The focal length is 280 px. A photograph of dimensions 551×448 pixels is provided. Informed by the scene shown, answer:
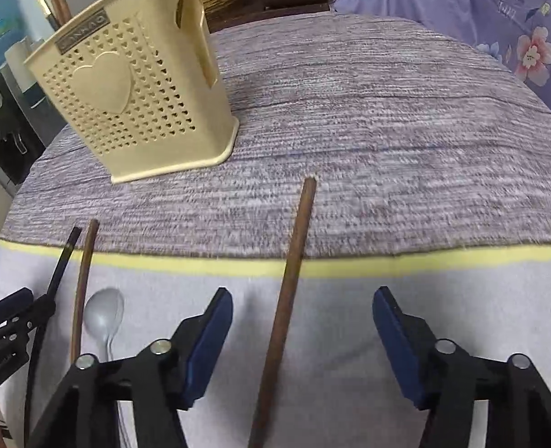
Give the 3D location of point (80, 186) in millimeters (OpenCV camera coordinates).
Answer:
(-226, -41, 261)

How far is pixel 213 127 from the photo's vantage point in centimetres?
19.7

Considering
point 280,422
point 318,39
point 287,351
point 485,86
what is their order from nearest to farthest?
1. point 280,422
2. point 287,351
3. point 485,86
4. point 318,39

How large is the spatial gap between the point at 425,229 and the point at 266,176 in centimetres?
11.2

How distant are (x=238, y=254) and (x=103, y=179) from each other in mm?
194

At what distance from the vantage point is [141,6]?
0.350ft

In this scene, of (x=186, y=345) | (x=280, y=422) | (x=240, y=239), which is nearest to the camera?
(x=186, y=345)

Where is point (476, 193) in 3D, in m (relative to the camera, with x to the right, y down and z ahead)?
(0.127, -0.019, 0.143)

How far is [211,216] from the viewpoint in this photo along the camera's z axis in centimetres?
18.6

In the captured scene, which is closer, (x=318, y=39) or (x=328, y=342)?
(x=328, y=342)

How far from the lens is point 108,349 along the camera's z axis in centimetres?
14.5

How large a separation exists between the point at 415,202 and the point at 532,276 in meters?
0.09

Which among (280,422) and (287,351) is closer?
(280,422)

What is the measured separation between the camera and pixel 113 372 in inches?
2.66

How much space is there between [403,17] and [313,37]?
36.5 centimetres

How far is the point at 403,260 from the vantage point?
0.446ft

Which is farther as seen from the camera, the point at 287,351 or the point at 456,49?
the point at 456,49

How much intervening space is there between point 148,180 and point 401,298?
21.6 centimetres

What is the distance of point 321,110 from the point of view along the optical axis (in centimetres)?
22.8

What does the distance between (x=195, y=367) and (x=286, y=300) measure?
0.244 feet

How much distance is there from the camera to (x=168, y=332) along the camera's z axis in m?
0.14

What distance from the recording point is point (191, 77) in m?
0.16

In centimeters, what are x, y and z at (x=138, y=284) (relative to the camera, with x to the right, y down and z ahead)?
(-9.2, 4.0, 16.9)
